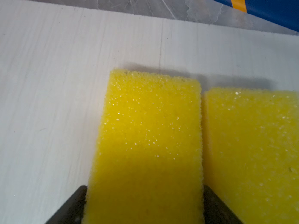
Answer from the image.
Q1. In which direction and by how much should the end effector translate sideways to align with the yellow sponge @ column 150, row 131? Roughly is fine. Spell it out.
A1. four millimetres right

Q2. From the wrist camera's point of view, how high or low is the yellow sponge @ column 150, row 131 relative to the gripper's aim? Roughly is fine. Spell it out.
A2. thirty-nine millimetres up

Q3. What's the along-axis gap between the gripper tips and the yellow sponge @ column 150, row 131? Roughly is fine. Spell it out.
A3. ten millimetres

